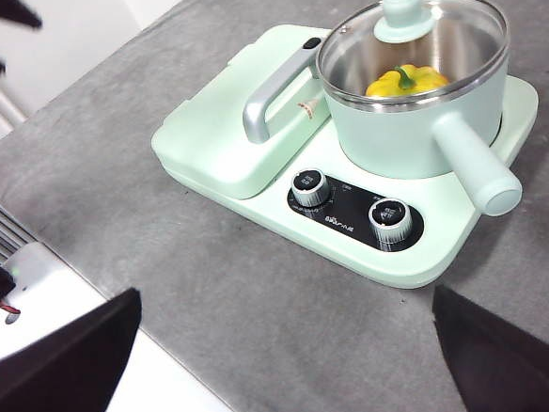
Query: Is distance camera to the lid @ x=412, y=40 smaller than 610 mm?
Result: yes
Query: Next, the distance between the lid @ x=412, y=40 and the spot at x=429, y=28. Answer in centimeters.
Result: Roughly 1.9 cm in a straight line.
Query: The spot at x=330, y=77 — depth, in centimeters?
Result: 38.5 cm from the camera.
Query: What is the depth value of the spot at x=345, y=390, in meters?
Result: It's about 0.337 m away.
